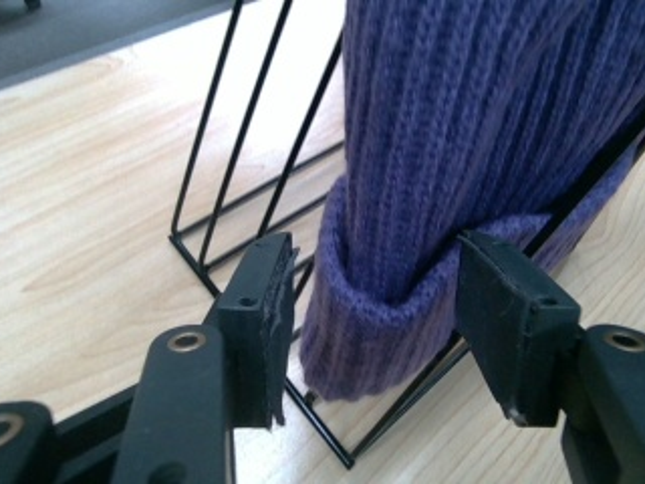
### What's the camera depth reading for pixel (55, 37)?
138.0 cm

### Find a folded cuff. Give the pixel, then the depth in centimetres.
(377, 333), 11.9 cm

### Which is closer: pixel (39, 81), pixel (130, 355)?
pixel (130, 355)

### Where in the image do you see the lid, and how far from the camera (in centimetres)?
I can't find the lid in this picture.

